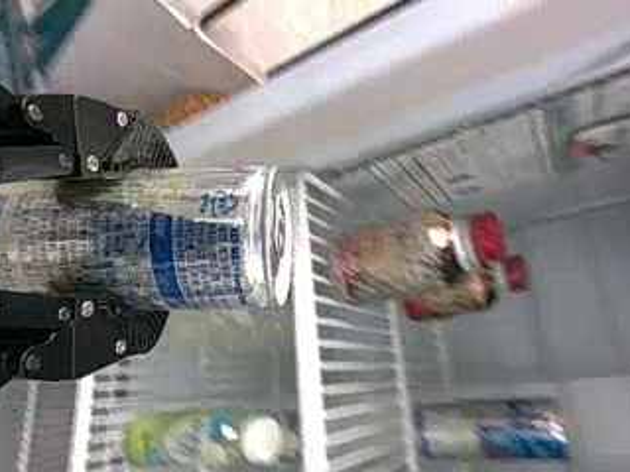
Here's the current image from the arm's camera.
how much behind the point at (188, 132) is the point at (382, 333)
(A) 1.6 cm (B) 3.3 cm (C) 0.8 cm (D) 6.9 cm
D
How far is the point at (65, 170) from the point at (130, 246)?
(A) 5.9 cm (B) 22.0 cm (C) 11.4 cm (D) 3.0 cm
D
In terms of depth, which comes first from the camera: the point at (235, 54) or the point at (130, 246)?
(A) the point at (130, 246) (B) the point at (235, 54)
A
Which is farther out, the point at (65, 170) or the point at (623, 451)?
(A) the point at (65, 170) (B) the point at (623, 451)
B
How far does the point at (384, 382) lie from the point of view of this shot?
(A) 40.5 cm (B) 109.2 cm (C) 66.5 cm
A
